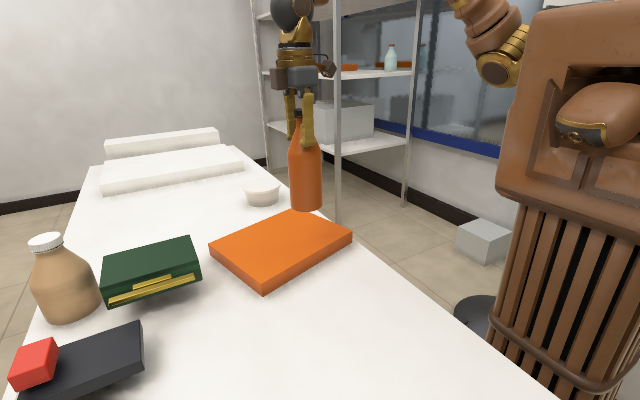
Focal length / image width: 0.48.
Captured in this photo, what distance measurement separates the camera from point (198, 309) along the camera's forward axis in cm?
60.8

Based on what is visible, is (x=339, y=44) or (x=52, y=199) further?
(x=52, y=199)

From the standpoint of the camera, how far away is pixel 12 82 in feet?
8.369

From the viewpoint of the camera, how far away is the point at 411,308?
23.38 inches

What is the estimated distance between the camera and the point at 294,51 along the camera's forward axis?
1.709 feet

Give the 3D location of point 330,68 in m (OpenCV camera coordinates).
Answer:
(0.020, -0.248, 0.598)

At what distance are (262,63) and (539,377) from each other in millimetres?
3117

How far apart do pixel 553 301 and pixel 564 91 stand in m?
0.415

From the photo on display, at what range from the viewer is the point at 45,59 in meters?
2.598

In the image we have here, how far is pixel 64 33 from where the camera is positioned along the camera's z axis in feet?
8.528

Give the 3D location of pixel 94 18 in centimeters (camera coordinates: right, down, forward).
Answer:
(-189.0, -152.1, 265.7)

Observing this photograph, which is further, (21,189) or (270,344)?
(21,189)

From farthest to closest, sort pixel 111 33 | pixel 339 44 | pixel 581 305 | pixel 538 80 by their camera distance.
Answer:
pixel 111 33 → pixel 339 44 → pixel 581 305 → pixel 538 80

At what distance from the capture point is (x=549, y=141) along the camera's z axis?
1.871 ft

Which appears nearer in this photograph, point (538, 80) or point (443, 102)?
point (538, 80)

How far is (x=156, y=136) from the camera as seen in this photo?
60.09 inches

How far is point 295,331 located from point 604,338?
58.1 cm

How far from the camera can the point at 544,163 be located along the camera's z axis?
0.585 metres

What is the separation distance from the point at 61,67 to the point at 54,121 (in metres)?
0.463

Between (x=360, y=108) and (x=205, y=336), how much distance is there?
7.129 ft

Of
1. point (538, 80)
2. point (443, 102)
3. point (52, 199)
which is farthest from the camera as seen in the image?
point (52, 199)

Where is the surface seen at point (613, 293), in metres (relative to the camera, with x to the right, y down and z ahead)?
(0.519, 0.165, 0.561)

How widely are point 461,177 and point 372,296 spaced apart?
193.8 centimetres
